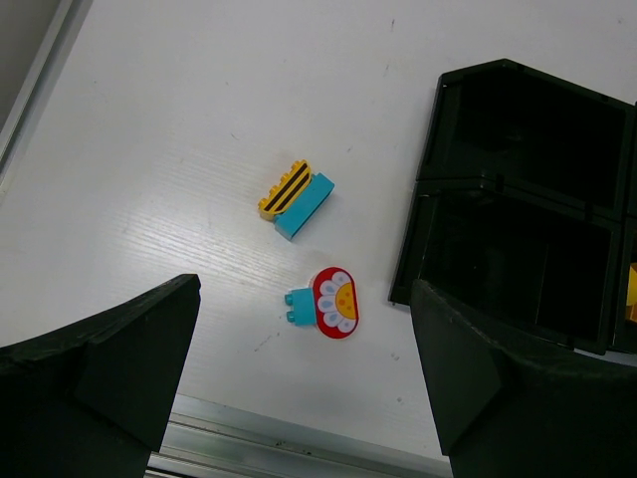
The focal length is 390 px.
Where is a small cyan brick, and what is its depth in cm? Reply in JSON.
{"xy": [298, 306], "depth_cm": 34.2}
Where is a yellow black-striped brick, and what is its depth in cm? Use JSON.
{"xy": [284, 187], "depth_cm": 35.6}
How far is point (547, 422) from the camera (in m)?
0.061
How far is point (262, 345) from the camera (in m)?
0.364
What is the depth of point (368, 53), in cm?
42.2
